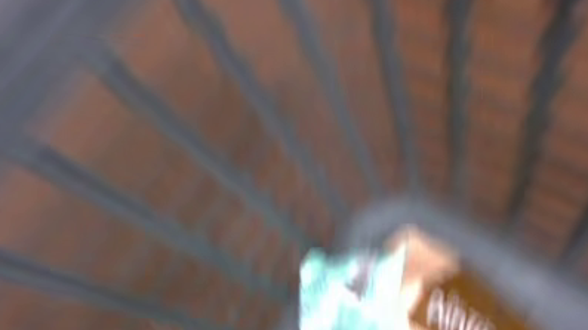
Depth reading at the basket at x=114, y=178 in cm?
17.7
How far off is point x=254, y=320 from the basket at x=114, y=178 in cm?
14.7
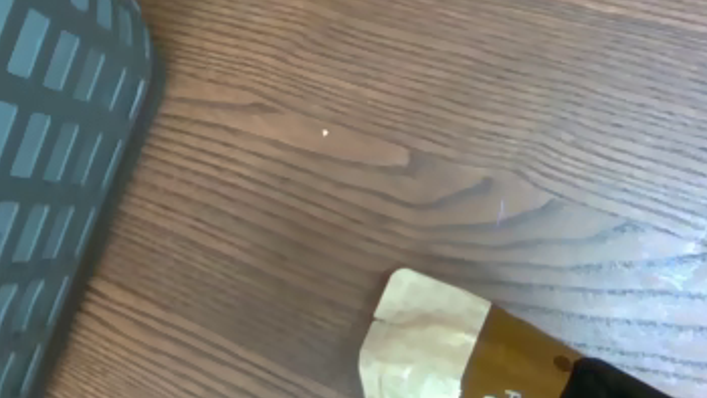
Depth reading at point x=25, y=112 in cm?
22.7
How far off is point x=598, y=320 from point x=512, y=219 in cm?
5.6
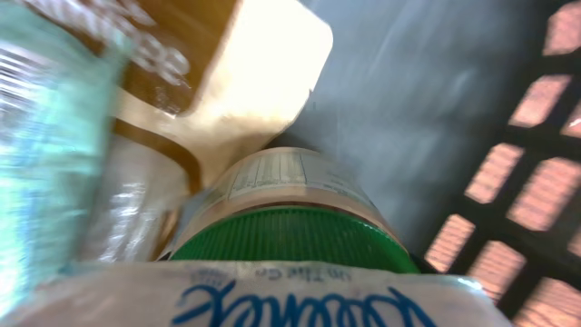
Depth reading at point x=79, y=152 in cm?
8.2
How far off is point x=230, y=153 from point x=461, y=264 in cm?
10.7
